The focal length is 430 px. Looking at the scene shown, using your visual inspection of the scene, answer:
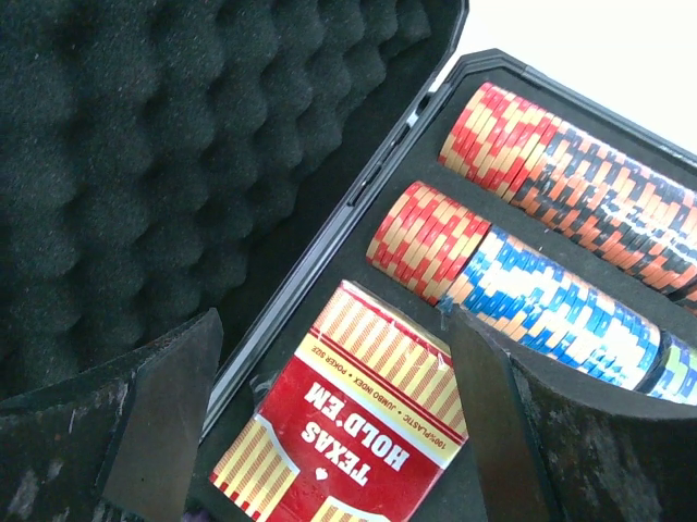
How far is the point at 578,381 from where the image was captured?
0.084m

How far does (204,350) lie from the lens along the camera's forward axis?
13.0 centimetres

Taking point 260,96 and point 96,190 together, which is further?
point 260,96

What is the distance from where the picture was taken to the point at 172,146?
12.4cm

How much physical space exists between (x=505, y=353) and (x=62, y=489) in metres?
0.090

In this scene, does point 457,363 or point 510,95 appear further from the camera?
point 510,95

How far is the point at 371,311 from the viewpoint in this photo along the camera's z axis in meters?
0.159

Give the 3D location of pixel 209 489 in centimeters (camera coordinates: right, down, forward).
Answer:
(-5.5, 8.8, 16.4)

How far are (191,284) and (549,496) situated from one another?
12.7 centimetres

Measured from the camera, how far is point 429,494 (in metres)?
0.155

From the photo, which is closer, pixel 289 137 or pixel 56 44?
pixel 56 44

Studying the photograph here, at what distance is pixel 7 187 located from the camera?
0.097m

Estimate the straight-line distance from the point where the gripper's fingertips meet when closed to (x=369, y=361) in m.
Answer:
0.022

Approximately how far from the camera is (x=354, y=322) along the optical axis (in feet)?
0.522

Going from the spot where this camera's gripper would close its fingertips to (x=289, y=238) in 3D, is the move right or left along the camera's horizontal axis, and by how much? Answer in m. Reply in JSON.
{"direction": "left", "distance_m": 0.019}

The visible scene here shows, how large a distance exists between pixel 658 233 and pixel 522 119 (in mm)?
63

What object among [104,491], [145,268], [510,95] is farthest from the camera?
[510,95]

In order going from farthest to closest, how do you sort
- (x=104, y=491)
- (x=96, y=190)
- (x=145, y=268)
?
(x=145, y=268) → (x=96, y=190) → (x=104, y=491)

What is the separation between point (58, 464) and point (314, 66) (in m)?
0.138

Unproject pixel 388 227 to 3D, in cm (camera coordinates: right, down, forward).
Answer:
(1.4, -1.3, 16.0)

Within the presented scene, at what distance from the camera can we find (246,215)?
0.519 feet

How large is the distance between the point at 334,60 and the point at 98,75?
84 millimetres

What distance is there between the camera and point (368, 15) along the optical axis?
15.7 cm

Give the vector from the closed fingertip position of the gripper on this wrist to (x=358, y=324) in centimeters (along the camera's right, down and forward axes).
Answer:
(0.9, 0.3, 1.0)

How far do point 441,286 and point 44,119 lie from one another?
0.127 meters

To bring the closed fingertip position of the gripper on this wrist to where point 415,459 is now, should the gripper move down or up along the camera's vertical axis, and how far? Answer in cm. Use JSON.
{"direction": "down", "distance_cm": 4.9}

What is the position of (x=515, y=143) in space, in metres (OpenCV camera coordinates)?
(0.062, -0.045, 0.160)
